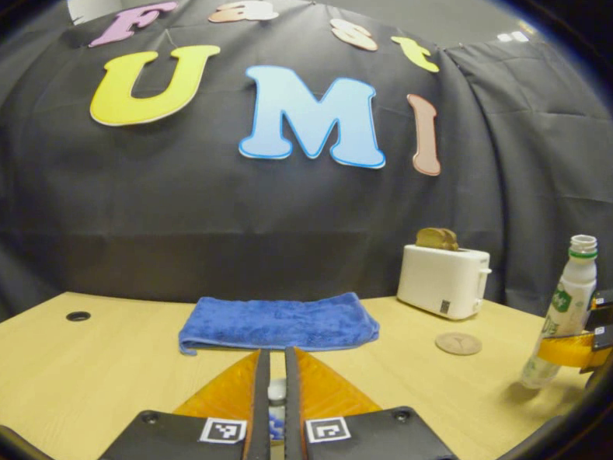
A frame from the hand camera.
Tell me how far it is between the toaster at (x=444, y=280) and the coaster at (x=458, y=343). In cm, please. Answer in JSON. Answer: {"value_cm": 18.4}
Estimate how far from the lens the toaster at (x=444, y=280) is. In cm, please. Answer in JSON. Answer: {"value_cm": 50.9}
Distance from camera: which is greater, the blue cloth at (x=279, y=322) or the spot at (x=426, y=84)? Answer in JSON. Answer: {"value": "spot at (x=426, y=84)"}
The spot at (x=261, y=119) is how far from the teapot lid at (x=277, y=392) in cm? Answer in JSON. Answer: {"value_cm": 62.4}
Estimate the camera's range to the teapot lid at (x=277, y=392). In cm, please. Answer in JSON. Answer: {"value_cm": 7.5}
